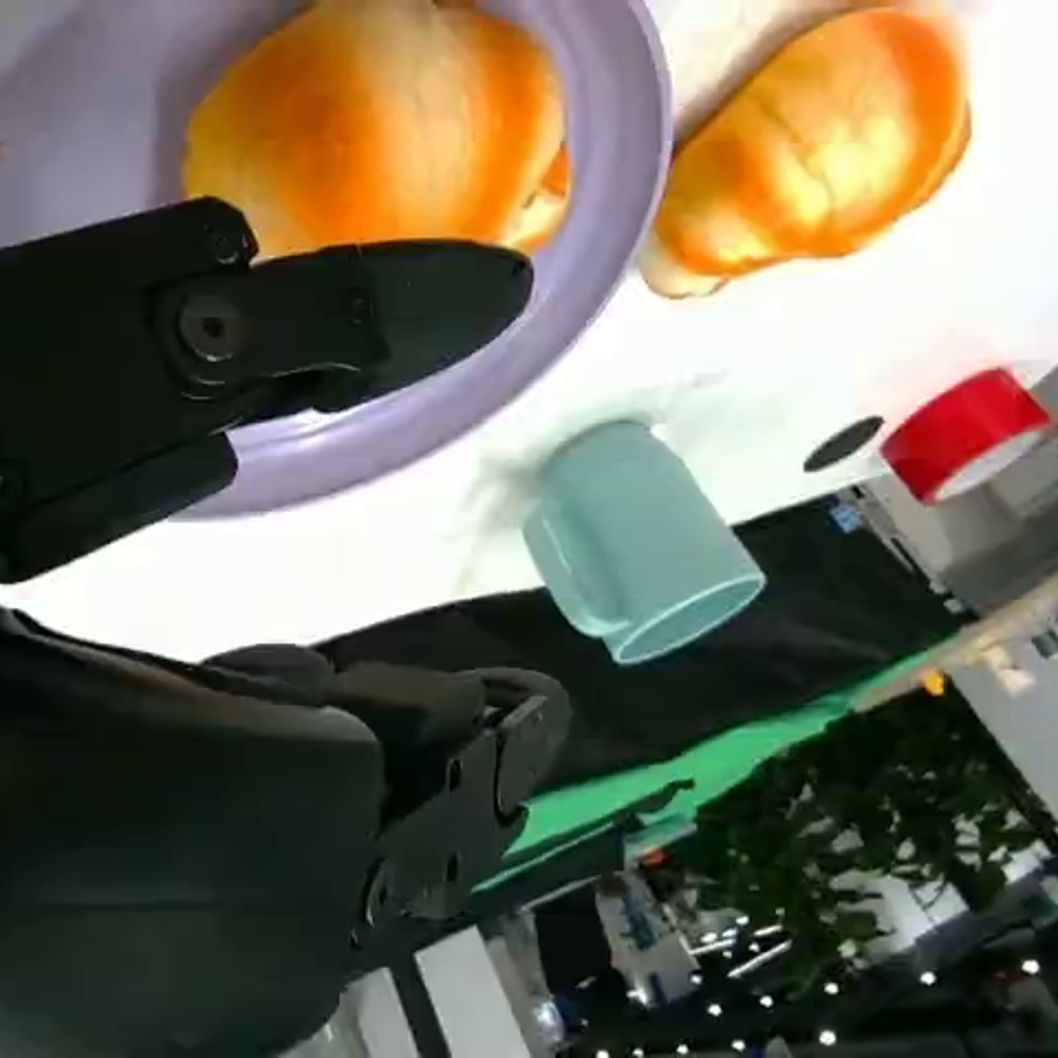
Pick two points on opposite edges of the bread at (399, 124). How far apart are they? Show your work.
Real size ≈ 8.2 cm
Edges: (189, 131), (563, 120)
Size in the image = √((563 − 189)² + (131 − 120)²) = 374 px
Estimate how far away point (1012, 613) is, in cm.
162.9
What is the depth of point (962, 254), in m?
0.415
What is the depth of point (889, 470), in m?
0.672
